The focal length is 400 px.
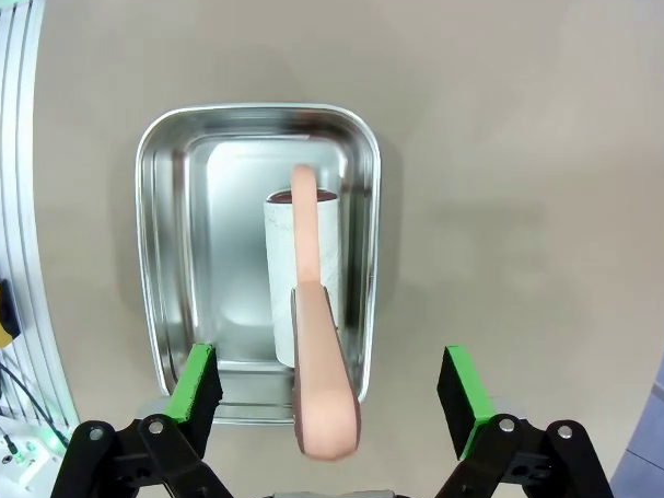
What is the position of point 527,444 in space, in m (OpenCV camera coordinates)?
(0.051, 0.051, 0.085)

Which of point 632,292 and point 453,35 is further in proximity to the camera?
point 632,292

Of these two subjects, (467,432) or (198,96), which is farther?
(198,96)

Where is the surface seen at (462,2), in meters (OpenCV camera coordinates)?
(0.090, -0.172, 0.228)

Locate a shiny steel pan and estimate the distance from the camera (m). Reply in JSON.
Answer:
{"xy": [162, 250], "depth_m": 0.220}

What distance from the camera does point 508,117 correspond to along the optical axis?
249 millimetres

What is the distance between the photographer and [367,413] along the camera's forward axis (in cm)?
29.6

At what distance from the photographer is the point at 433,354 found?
287 mm

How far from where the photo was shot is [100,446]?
7.8 cm

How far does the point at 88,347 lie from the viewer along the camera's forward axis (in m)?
0.268

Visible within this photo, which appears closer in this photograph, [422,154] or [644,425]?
[422,154]

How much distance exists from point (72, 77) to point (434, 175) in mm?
267

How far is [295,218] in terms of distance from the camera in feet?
0.615

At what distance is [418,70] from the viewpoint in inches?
9.41

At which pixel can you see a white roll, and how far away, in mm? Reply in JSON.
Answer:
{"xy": [282, 273], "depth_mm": 214}

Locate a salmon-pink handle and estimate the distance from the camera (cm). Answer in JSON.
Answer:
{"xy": [316, 359], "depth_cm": 12.5}

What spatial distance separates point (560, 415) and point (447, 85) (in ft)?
1.034

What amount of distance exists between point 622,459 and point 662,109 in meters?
1.796

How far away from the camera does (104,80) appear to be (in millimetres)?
225

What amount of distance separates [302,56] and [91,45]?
154mm
